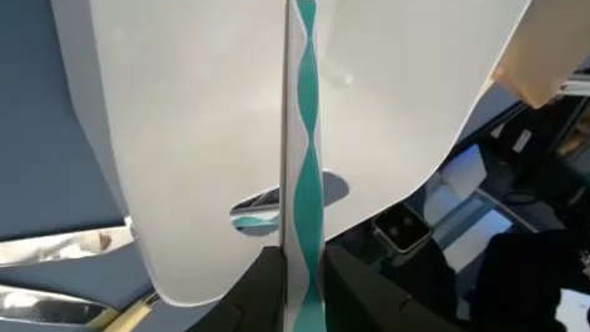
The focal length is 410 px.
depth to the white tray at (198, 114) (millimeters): 184
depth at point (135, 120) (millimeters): 163
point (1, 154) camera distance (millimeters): 135
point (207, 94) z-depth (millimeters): 181
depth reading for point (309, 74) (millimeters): 102
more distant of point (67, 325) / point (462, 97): point (67, 325)
